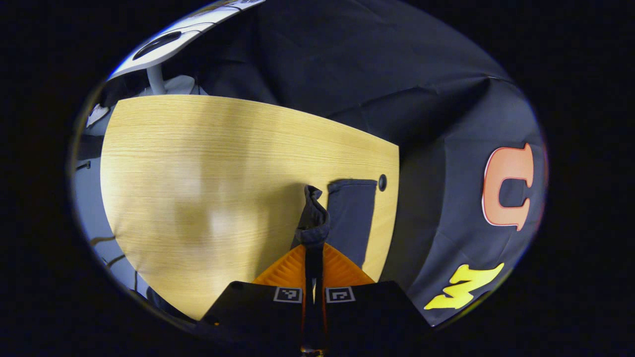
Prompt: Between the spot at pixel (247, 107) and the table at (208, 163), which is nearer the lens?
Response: the table at (208, 163)

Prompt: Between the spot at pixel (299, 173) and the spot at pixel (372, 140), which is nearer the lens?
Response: the spot at pixel (299, 173)

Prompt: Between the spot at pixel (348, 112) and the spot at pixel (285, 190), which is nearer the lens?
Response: the spot at pixel (285, 190)

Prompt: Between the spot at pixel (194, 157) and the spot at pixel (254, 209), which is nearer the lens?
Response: the spot at pixel (194, 157)

